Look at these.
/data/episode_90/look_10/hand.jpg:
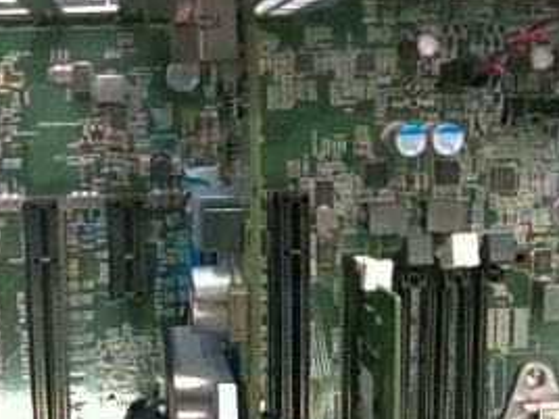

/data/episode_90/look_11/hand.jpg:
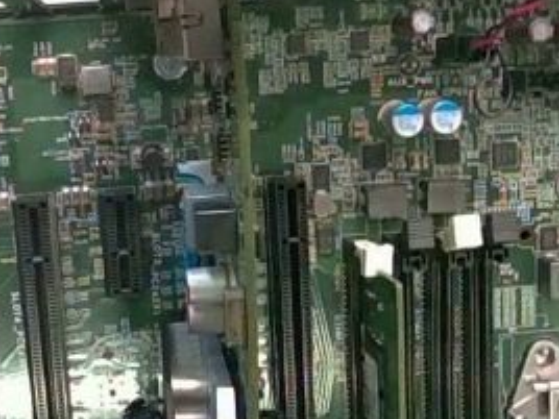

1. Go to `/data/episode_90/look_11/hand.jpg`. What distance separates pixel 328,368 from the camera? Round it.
Somewhere near 8 inches.
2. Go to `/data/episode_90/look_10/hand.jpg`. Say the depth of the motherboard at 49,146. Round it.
Roughly 8 inches from the viewpoint.
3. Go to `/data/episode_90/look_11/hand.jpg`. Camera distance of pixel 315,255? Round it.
I'd say 8 inches.
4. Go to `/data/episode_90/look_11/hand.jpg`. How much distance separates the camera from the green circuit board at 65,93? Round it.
The depth is 8 inches.
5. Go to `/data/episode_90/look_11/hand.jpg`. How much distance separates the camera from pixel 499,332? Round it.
Pixel 499,332 sits about 9 inches away.
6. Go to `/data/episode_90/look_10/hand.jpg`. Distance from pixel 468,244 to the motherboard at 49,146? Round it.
That's roughly 4 inches.
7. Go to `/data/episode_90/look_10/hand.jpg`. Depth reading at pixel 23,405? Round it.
Somewhere near 8 inches.
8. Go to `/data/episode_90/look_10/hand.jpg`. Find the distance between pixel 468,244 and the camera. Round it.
Somewhere near 8 inches.
